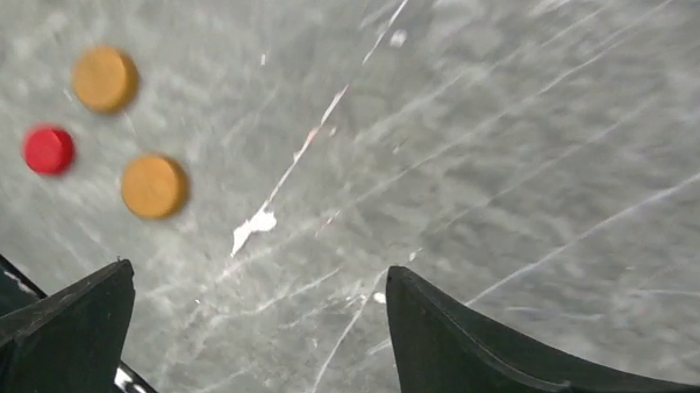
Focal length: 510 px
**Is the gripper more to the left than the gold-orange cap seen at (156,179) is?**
No

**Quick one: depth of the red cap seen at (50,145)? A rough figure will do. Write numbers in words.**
Thirteen inches

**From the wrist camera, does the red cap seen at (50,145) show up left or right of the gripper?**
Left

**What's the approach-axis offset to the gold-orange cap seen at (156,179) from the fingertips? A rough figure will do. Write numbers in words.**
Five inches

